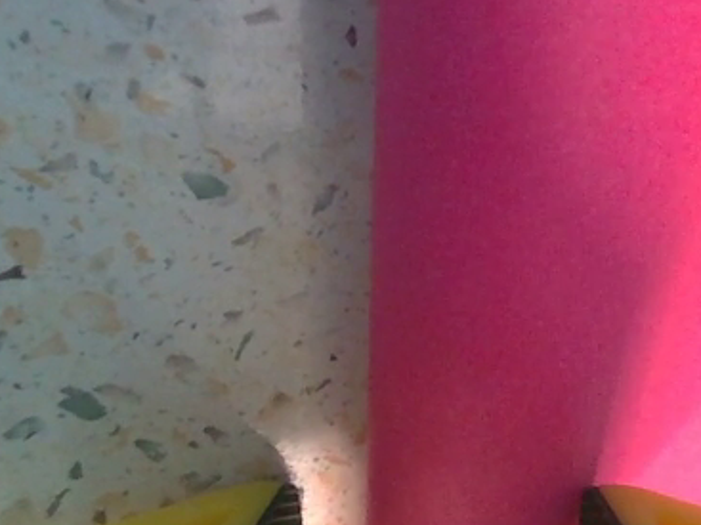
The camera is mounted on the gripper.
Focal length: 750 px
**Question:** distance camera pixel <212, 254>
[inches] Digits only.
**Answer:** 3.1

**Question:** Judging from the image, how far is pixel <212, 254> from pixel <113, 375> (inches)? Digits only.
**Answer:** 0.6

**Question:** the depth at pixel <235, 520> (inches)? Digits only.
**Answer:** 3.1

